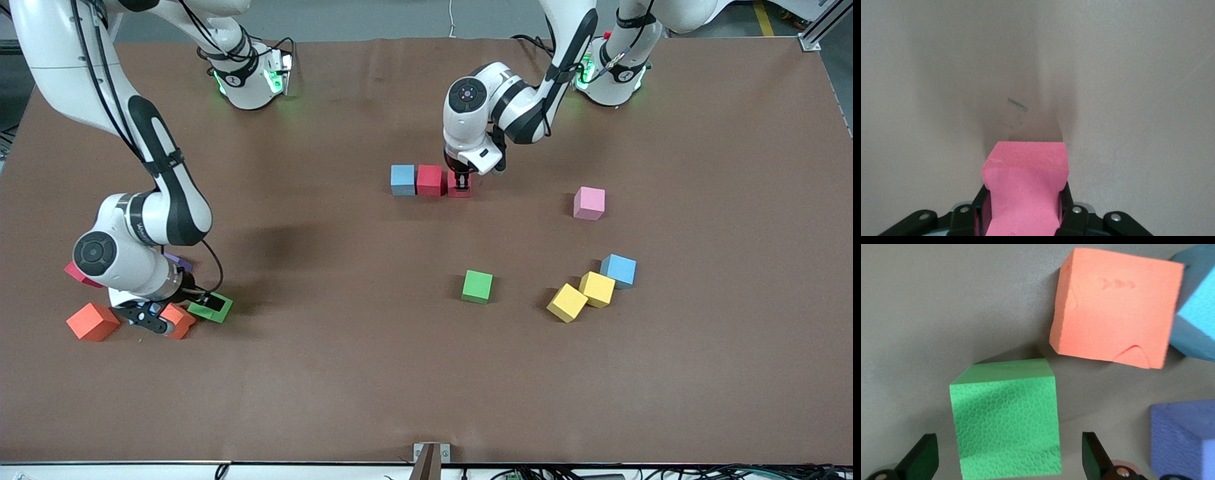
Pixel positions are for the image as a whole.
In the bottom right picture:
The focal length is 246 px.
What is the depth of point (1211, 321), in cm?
13.6
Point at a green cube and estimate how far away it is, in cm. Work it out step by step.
Location: (1007, 426)
Edges: (955, 424), (1057, 415)
Size in pixels = sqrt((1057 - 955)**2 + (424 - 415)**2) = 102 px
Real size ~ 5.8 cm
Distance from the camera = focal length * real size / size in pixels = 246 * 5.8 / 102 = 14.0 cm
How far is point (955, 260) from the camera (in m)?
0.186
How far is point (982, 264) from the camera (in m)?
0.187
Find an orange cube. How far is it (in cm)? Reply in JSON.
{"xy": [1115, 309], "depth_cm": 13.7}
